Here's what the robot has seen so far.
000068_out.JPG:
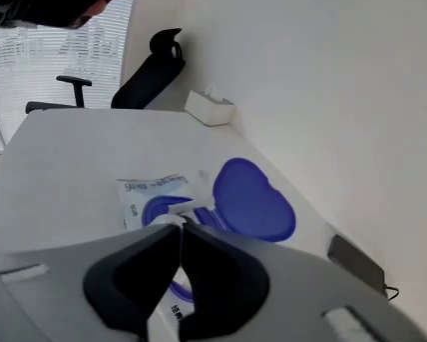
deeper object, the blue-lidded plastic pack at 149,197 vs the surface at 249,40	The surface at 249,40
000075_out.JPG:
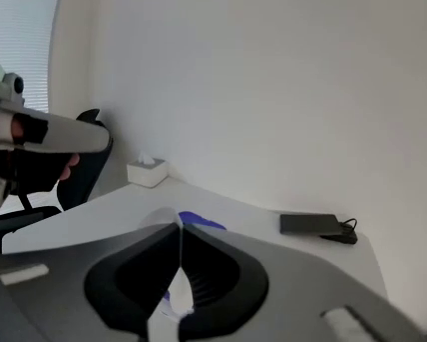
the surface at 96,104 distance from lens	28.4 inches
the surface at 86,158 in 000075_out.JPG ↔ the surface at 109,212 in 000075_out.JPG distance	19.9 inches
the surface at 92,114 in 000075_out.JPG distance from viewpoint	24.0 inches
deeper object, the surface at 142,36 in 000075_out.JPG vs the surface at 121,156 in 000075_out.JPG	The surface at 121,156 in 000075_out.JPG
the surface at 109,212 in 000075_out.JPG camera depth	14.0 inches
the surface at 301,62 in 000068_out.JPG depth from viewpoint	11.5 inches
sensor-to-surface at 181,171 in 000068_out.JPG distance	10.3 inches
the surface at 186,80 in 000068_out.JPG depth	26.6 inches
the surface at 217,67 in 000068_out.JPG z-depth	19.7 inches
